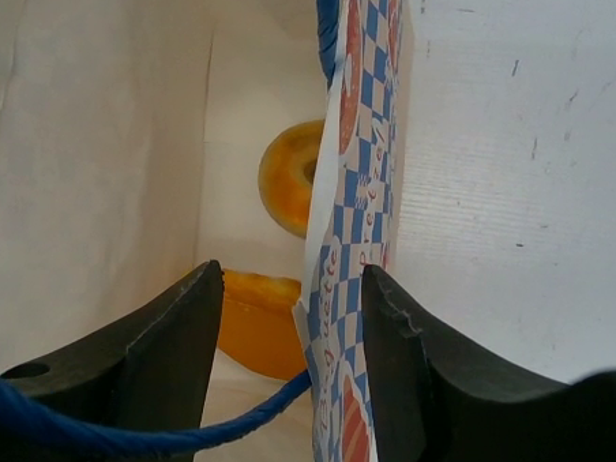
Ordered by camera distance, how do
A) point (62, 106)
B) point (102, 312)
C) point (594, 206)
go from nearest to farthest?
1. point (62, 106)
2. point (102, 312)
3. point (594, 206)

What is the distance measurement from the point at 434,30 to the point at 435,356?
0.354 metres

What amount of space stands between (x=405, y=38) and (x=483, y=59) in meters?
0.059

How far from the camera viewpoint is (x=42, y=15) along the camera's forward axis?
0.643 ft

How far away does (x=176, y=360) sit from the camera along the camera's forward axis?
10.2 cm

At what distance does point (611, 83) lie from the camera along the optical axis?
0.370 meters

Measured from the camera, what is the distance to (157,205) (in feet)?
1.064

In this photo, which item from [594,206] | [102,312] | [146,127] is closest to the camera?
[102,312]

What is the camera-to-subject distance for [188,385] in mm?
113

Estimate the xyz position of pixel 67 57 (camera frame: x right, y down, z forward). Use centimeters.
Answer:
(-9.8, -7.1, 21.6)

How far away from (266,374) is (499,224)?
0.198m

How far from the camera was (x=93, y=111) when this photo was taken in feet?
0.791

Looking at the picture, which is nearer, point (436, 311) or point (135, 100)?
point (135, 100)

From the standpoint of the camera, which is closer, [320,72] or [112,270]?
[112,270]

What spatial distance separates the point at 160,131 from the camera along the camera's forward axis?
0.317 meters

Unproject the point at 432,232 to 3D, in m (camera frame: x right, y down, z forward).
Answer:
(0.090, 0.001, 0.385)

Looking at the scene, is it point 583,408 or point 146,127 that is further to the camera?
point 146,127

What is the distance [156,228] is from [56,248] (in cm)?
10.0

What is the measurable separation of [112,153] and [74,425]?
22.3 centimetres

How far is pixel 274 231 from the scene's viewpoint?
1.286 feet

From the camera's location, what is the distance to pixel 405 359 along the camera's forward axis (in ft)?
0.278

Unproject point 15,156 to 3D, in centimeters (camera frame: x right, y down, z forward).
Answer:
(-10.8, -2.8, 19.5)
